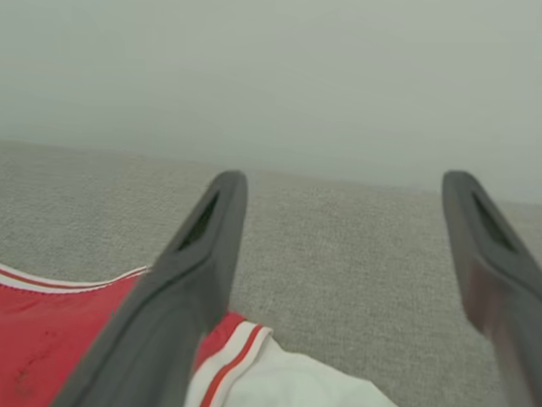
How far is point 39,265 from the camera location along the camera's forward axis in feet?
1.05

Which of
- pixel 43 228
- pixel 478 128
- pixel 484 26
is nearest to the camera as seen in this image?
pixel 43 228

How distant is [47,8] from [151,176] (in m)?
0.33

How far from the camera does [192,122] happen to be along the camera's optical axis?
643 millimetres

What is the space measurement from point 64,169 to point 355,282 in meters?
0.28

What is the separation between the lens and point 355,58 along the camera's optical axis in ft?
1.78

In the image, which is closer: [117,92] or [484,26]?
[484,26]

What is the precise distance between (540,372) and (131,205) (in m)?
0.35

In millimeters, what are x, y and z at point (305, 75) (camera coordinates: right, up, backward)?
(39, 152, -570)

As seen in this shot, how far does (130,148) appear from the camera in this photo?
2.257ft

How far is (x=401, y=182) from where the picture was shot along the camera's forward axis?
0.60 m

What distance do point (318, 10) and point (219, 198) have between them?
481 millimetres

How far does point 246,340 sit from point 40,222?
19.0cm

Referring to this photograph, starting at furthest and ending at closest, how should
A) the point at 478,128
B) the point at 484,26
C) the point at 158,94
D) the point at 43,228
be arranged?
1. the point at 158,94
2. the point at 478,128
3. the point at 484,26
4. the point at 43,228

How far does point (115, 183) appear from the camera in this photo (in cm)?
42.0

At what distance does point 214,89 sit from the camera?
0.61 meters

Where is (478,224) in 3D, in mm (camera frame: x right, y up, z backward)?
(37, -4, -84)

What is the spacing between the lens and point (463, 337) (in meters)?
0.26

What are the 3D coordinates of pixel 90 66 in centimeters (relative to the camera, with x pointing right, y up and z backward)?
(-22.9, 17.6, -64.2)

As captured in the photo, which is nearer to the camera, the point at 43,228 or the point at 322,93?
the point at 43,228

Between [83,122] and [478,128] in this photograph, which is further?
[83,122]

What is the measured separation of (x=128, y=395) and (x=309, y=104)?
0.54 meters

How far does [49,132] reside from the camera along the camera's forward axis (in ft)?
2.33
